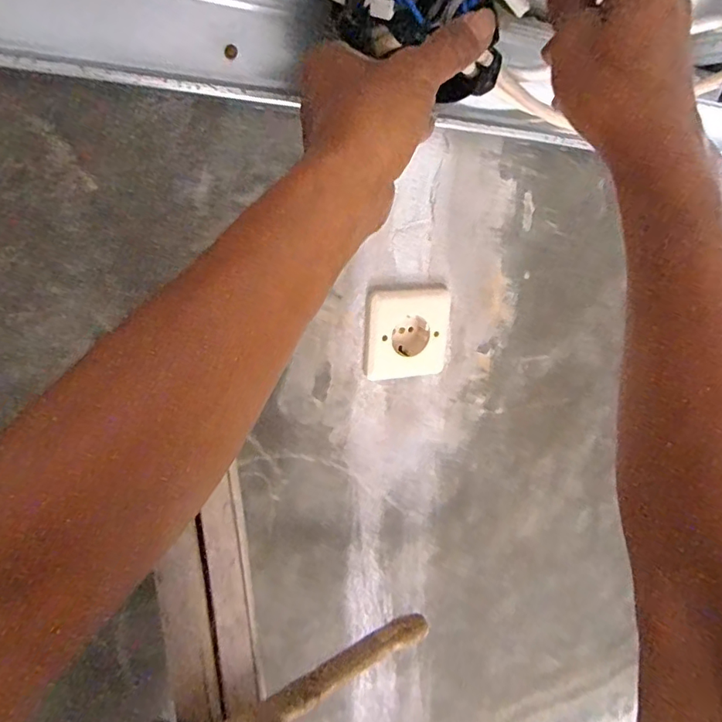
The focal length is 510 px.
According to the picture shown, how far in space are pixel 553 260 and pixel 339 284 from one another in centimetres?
22.5

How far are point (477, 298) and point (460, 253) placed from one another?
48mm

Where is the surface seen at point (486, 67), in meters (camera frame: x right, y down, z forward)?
(0.080, -0.186, 0.325)

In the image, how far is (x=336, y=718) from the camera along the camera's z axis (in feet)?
1.899

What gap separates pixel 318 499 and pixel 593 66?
38.7 cm

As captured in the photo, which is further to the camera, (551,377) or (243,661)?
(551,377)

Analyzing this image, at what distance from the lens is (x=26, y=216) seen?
0.324m

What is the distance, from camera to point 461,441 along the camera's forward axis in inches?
20.79

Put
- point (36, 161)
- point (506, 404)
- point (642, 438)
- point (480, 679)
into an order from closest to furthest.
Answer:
point (642, 438) < point (36, 161) < point (506, 404) < point (480, 679)

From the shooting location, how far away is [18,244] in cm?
32.8

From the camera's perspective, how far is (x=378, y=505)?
20.10 inches

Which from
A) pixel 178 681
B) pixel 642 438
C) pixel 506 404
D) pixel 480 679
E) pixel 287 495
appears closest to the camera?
pixel 642 438

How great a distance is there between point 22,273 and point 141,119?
12.6cm

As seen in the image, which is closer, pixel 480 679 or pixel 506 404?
pixel 506 404

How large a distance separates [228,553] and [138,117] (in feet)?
0.973

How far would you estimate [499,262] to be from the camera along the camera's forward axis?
473 millimetres

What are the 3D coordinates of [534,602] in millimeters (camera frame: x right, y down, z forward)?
(221, 308, 652)

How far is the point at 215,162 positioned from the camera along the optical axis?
1.167ft

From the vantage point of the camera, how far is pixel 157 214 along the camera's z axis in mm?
346

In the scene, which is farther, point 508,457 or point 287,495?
point 508,457

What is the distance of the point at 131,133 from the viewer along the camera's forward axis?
325 millimetres

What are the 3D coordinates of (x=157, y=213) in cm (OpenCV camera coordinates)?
(-13.7, -9.9, 34.5)

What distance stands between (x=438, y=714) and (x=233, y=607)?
462mm
